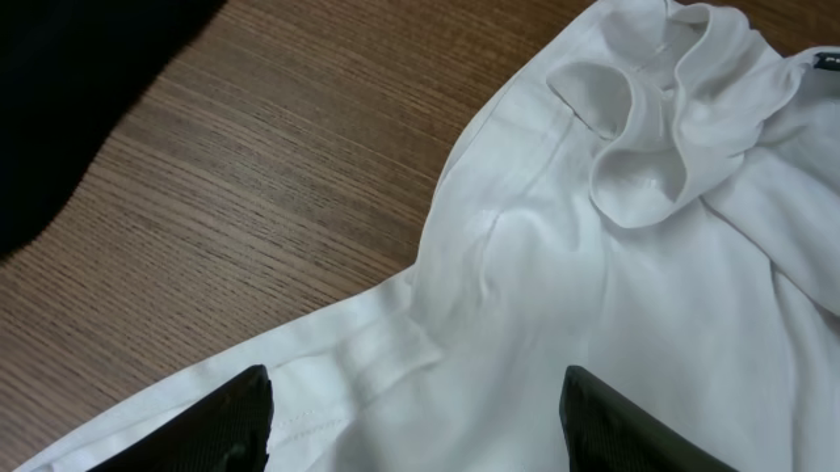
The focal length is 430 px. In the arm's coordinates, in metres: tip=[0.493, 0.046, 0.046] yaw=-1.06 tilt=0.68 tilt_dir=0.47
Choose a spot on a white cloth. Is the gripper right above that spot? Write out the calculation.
White cloth: at (628, 256)
Where the gripper would land: (412, 368)
Offset right in the picture ≈ 0.077 m
Offset up in the picture ≈ 0.039 m
Picture right, in the arm's axes = (cos(yaw), sin(yaw)) = (cos(-1.06), sin(-1.06)) = (0.489, -0.872)
Picture up, in the arm's axes = (-sin(yaw), cos(yaw)) = (0.872, 0.489)
Move = offset right · picture right + offset up · picture up = 0.077 · (0.489, -0.872) + 0.039 · (0.872, 0.489) = (0.072, -0.048) m
Goal = tip + move = (0.493, 0.046) + (0.072, -0.048) = (0.565, -0.002) m
Distance to move = √(0.072² + (-0.048)²) = 0.087 m
Lined up (within 0.02 m)? 0.087 ≥ 0.02, so no
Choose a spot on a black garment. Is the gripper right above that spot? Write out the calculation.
Black garment: at (85, 47)
Where the gripper would land: (412, 368)
Offset right in the picture ≈ -0.126 m
Offset up in the picture ≈ 0.117 m
Picture right, in the arm's axes = (cos(yaw), sin(yaw)) = (cos(-1.06), sin(-1.06)) = (0.489, -0.872)
Picture up, in the arm's axes = (-sin(yaw), cos(yaw)) = (0.872, 0.489)
Move = offset right · picture right + offset up · picture up = -0.126 · (0.489, -0.872) + 0.117 · (0.872, 0.489) = (0.040, 0.167) m
Goal = tip + move = (0.493, 0.046) + (0.040, 0.167) = (0.533, 0.213) m
Distance to move = √(0.040² + 0.167²) = 0.172 m
Lined up (within 0.02 m)? 0.172 ≥ 0.02, so no
